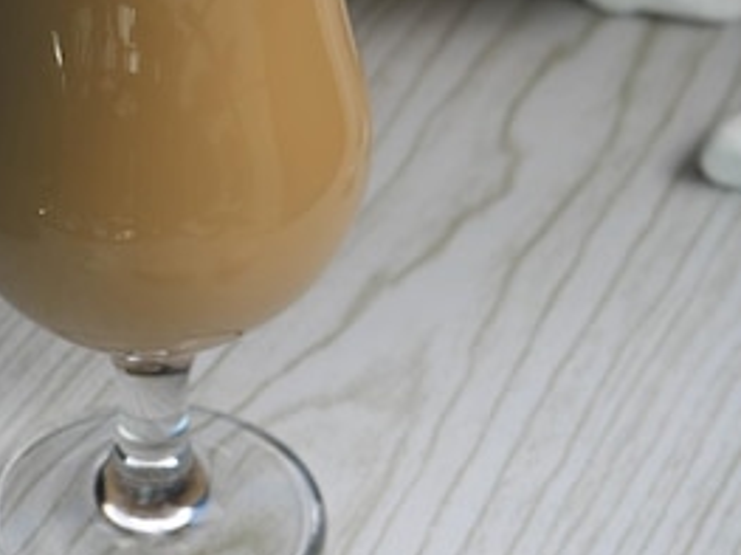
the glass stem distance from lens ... 74 centimeters
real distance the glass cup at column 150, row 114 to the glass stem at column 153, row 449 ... 10 centimeters
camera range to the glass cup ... 67 centimeters
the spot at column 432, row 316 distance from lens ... 79 centimeters
